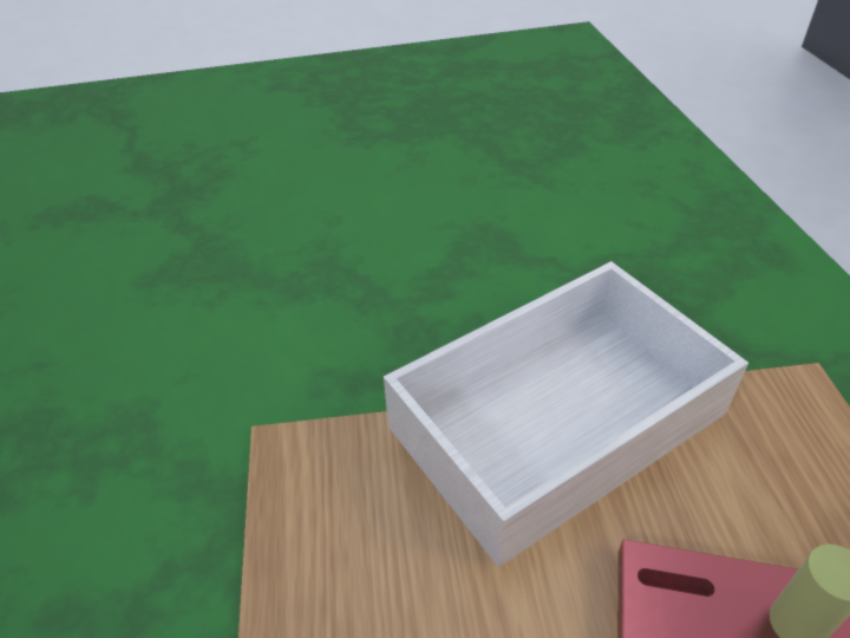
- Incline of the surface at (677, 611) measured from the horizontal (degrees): 0 deg
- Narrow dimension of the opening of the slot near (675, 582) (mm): 7 mm
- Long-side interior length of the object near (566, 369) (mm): 134 mm
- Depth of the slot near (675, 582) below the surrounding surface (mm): 10 mm
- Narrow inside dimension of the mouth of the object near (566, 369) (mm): 80 mm
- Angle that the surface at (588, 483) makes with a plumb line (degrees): 0 deg
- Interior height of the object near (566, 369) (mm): 34 mm
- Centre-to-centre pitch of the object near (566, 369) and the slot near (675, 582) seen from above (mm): 95 mm
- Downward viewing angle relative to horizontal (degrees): 44 deg
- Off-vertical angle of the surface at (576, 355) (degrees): 90 deg
